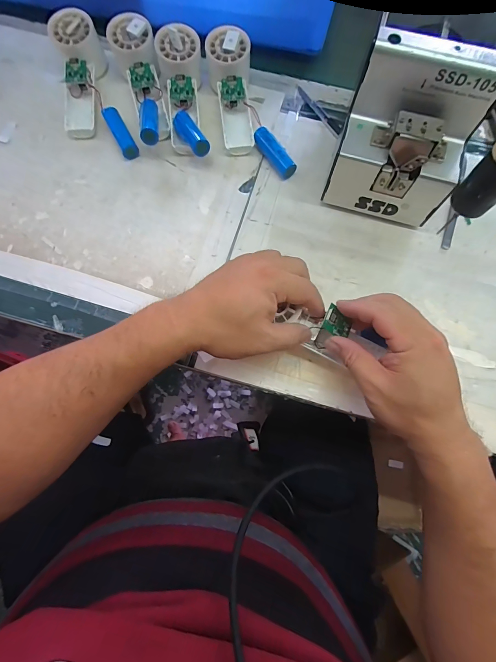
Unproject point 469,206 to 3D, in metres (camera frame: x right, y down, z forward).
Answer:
(0.197, -0.111, 0.280)

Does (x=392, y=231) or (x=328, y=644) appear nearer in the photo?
(x=328, y=644)

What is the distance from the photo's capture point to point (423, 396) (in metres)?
0.24

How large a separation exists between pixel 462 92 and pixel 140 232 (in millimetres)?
353

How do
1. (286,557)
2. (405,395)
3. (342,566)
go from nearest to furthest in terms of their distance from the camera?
(405,395)
(286,557)
(342,566)

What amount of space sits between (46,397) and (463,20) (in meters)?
0.50

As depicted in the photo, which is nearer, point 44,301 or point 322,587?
point 322,587

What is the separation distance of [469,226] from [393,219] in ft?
0.32

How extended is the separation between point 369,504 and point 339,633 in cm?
21.1

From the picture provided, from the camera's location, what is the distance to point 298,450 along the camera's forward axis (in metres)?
0.48

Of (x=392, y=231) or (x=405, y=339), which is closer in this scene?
(x=405, y=339)

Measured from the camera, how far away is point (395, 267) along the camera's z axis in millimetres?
372

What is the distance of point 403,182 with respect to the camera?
0.33 m

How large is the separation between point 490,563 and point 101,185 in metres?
0.54

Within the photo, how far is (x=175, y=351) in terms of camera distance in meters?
0.26

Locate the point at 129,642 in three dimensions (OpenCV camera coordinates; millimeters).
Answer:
(-72, 190, 192)

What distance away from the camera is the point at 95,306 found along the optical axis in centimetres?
36.0

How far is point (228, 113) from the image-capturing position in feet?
1.39

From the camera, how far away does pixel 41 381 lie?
232 mm

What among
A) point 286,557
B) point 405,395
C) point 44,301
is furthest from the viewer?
point 44,301

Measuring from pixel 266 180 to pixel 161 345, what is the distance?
0.27 m

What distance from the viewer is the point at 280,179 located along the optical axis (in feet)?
1.33

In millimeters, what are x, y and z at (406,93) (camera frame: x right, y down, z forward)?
(152, -227, 300)
